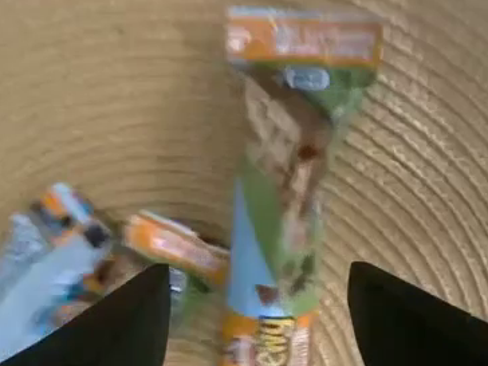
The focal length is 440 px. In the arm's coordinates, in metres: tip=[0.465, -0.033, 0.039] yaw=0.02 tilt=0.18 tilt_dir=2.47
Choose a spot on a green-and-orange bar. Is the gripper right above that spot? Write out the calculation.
Green-and-orange bar: pixel (279, 197)
Where the gripper would land: (262, 241)
Gap right in the image ≈ 0.004 m
Gap up in the image ≈ 0.014 m
Image right, in the arm's axes = (cos(yaw), sin(yaw)) = (cos(0.02), sin(0.02)) = (1.000, 0.020)
Image up, in the arm's axes = (-sin(yaw), cos(yaw)) = (-0.020, 1.000)
Move = gap right × image right + gap up × image up = 0.004 × (1.000, 0.020) + 0.014 × (-0.020, 1.000) = (0.004, 0.014) m
Goal = tip + move = (0.465, -0.033) + (0.004, 0.014) = (0.469, -0.019) m
Length of the move = √(0.004² + 0.014²) = 0.015 m
Lined up (within 0.02 m)? 0.015 < 0.02, so yes
